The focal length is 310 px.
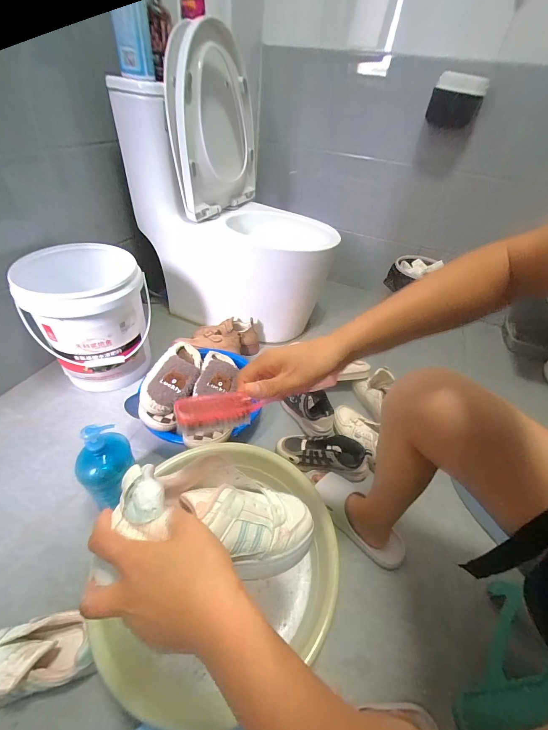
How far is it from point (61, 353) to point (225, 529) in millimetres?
776

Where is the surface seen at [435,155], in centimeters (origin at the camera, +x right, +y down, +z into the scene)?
(56.5, -73.1, 105.7)

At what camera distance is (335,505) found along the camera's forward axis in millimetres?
705

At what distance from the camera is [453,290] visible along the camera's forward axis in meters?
0.324

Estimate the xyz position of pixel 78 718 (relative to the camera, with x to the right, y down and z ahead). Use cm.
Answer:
(-30.4, 55.0, 48.3)

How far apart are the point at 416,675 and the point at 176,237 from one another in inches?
48.59

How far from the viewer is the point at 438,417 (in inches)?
16.34

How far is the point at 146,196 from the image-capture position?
96.6 centimetres

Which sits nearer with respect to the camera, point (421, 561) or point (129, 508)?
point (129, 508)

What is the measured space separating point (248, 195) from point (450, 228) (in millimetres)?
802

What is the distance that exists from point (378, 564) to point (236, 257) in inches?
38.23

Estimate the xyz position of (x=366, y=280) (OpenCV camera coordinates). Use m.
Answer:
(0.421, -0.385, 1.378)

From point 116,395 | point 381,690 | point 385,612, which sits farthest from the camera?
point 116,395

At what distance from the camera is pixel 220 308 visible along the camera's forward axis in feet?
3.886

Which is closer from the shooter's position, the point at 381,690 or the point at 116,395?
the point at 381,690

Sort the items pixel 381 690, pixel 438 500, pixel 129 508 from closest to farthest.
pixel 129 508 < pixel 381 690 < pixel 438 500

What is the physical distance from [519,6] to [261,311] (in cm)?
105.5

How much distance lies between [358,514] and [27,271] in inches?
44.56

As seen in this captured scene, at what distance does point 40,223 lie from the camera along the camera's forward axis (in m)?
1.078

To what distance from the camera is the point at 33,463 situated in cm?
75.8

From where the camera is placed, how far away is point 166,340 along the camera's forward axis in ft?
3.907

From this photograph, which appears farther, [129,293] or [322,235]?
[322,235]

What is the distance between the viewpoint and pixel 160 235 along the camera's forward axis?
3.389 feet
